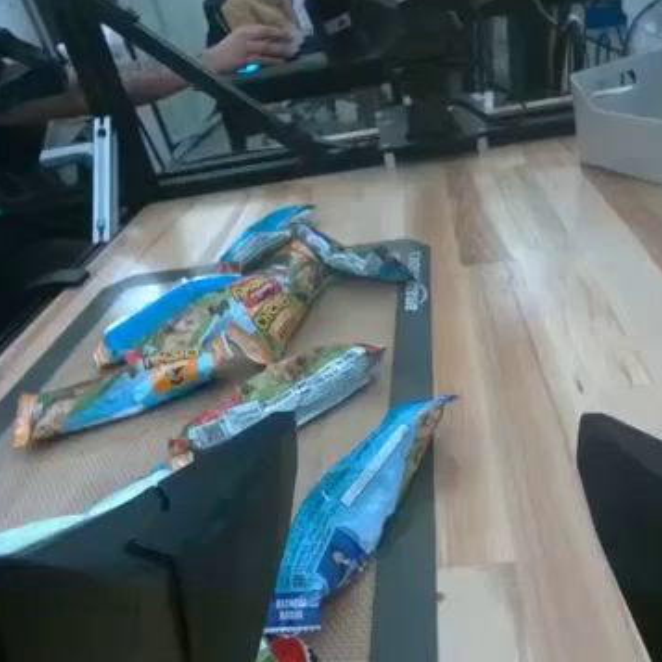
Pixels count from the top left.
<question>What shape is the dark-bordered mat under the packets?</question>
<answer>Rectangular with rounded corners</answer>
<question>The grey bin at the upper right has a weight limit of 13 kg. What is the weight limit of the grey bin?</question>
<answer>The grey bin's weight limit is 13 kg.</answer>
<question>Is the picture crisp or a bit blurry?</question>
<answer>The picture is a bit soft and blurry, so small print is hard to read.</answer>
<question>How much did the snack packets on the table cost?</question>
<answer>Can't tell from the photo</answer>
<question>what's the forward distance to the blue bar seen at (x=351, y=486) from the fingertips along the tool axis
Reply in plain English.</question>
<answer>Something like 12.2cm.</answer>
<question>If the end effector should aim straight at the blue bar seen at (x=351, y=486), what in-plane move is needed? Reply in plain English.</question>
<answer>Approximately 2.4cm to the left and 9.6cm down.</answer>
